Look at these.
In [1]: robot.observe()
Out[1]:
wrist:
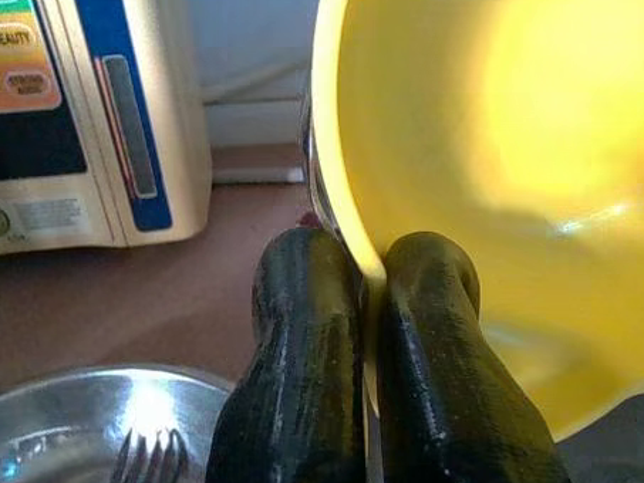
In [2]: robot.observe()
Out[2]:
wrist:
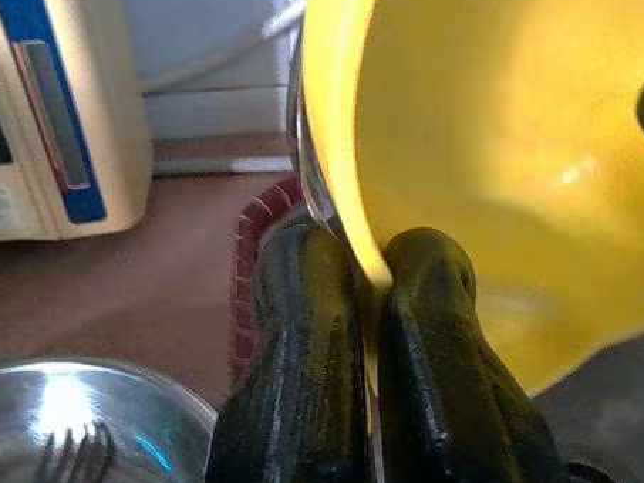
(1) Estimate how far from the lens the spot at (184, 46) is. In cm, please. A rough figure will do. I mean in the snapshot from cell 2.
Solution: 41
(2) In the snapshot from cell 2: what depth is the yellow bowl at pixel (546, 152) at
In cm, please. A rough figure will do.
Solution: 14
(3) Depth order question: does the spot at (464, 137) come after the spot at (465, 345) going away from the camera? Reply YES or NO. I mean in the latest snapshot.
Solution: YES
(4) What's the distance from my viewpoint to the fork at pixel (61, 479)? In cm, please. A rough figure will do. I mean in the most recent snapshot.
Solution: 20
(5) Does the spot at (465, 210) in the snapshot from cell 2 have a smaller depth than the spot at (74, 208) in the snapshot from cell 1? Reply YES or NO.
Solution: YES
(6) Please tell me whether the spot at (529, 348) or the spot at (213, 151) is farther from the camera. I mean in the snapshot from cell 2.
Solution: spot at (213, 151)
